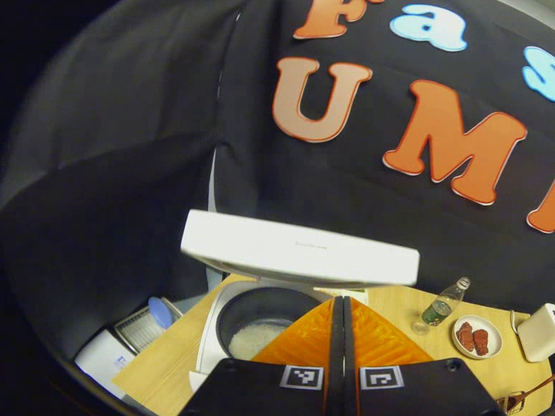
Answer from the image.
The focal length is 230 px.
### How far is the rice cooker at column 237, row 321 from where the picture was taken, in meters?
0.403 m

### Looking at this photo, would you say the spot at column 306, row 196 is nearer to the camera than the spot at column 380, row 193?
No

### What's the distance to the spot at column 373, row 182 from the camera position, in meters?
0.649 m

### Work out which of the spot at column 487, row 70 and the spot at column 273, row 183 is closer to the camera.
The spot at column 487, row 70

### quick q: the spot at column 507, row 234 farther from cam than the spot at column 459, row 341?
Yes

